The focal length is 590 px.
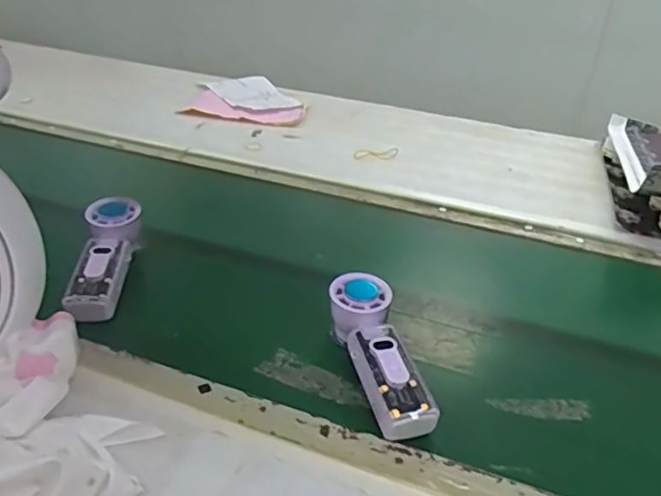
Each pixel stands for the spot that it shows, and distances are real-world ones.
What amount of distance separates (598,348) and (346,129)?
0.56 meters

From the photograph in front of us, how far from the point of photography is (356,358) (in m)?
0.53

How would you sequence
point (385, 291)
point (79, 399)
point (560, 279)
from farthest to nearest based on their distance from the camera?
point (560, 279) > point (385, 291) > point (79, 399)

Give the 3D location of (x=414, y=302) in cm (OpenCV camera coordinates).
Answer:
(12.1, 7.8, 84.7)

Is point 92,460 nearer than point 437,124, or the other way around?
point 92,460

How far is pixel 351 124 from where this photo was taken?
110.3 centimetres

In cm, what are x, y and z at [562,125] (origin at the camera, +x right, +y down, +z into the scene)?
(81.8, -43.2, 208.5)

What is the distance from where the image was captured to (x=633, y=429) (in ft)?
2.49

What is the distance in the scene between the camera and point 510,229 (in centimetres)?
82.6

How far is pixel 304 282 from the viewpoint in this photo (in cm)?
66.5

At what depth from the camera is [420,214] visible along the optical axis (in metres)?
0.85

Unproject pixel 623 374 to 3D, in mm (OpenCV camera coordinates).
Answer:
(374, 161, 756)

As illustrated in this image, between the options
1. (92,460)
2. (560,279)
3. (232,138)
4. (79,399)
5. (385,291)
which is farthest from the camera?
(232,138)

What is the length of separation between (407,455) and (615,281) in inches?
18.03

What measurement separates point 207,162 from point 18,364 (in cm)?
53.2

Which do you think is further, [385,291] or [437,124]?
[437,124]

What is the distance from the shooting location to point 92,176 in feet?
2.96

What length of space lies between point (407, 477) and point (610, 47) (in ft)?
6.26

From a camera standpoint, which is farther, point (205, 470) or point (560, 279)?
point (560, 279)

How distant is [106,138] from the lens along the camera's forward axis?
40.64 inches

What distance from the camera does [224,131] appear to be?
1.06m

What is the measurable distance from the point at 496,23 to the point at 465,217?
1435mm
